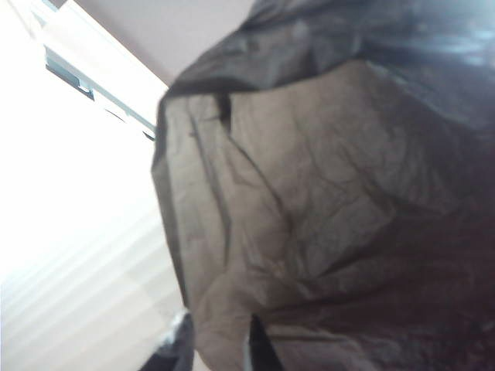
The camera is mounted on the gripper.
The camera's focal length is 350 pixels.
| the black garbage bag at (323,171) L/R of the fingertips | right |
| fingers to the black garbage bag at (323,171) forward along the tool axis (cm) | 2.5 |
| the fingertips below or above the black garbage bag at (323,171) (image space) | below |
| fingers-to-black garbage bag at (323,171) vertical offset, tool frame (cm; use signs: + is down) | -3.4 |
